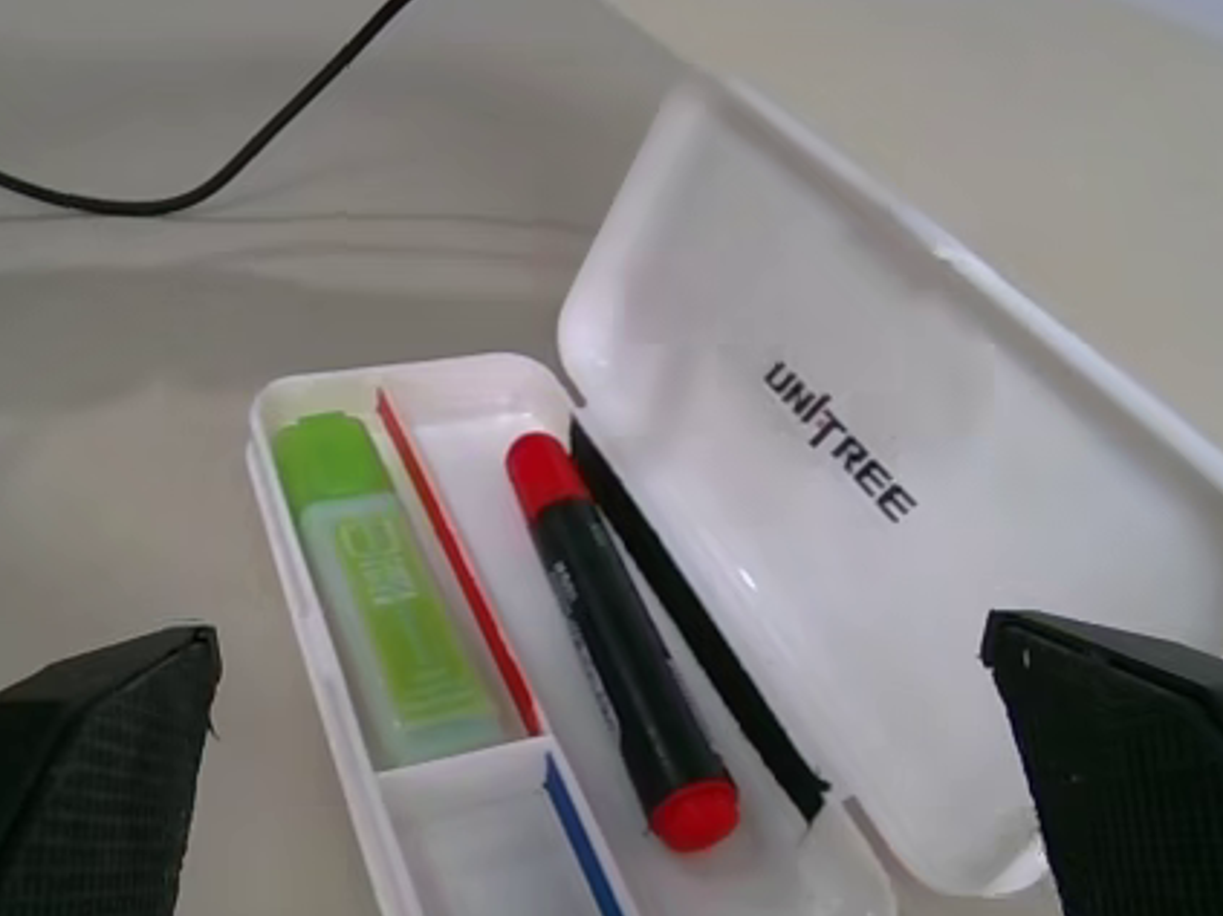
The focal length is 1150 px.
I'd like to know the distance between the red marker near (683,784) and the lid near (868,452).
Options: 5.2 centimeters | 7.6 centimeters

7.6 centimeters

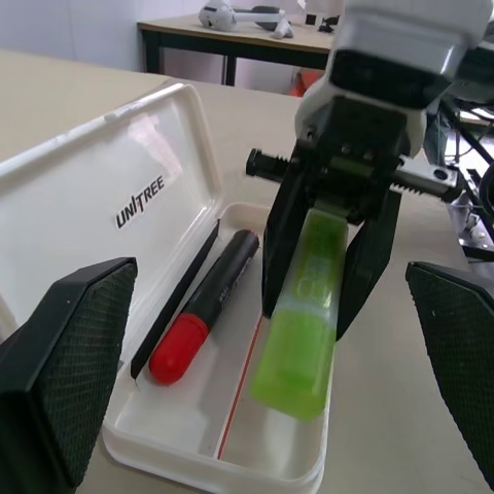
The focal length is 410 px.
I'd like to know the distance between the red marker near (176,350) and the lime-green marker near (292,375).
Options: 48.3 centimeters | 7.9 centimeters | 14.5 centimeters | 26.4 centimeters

7.9 centimeters

